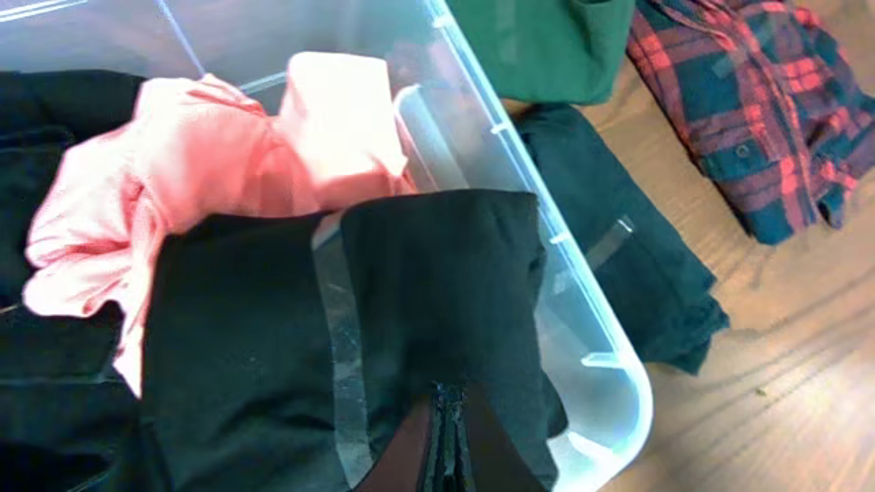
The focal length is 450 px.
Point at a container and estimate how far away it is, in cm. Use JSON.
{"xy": [600, 369], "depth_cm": 18.1}
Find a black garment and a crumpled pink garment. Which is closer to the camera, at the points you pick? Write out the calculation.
Black garment: pixel (342, 340), depth ≈ 16.7 cm
Crumpled pink garment: pixel (205, 163), depth ≈ 21.0 cm
Compare the depths: 16.7 < 21.0
Closer to the camera: black garment
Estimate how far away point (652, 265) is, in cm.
31.4
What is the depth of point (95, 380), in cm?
19.1
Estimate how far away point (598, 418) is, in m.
0.18
